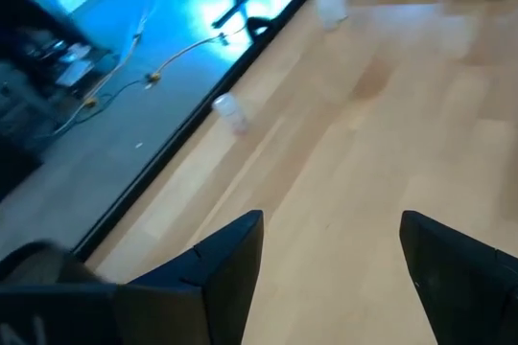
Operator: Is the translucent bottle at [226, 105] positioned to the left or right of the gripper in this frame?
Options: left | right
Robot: left
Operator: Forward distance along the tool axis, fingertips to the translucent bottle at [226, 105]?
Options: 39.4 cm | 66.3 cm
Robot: 39.4 cm
